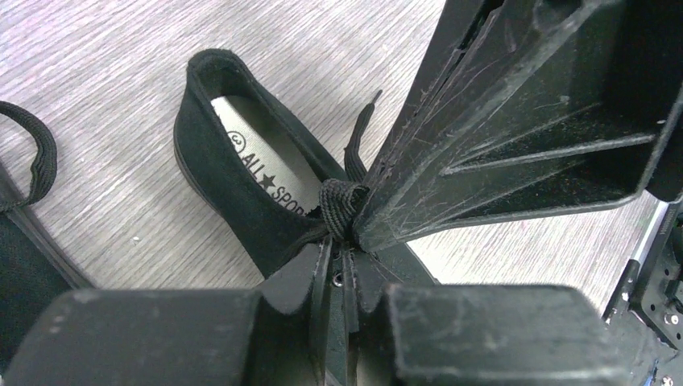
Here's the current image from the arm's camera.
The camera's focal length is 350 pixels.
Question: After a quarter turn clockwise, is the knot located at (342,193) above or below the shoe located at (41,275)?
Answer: below

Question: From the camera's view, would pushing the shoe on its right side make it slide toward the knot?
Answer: no

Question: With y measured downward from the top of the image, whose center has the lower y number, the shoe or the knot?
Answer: the knot

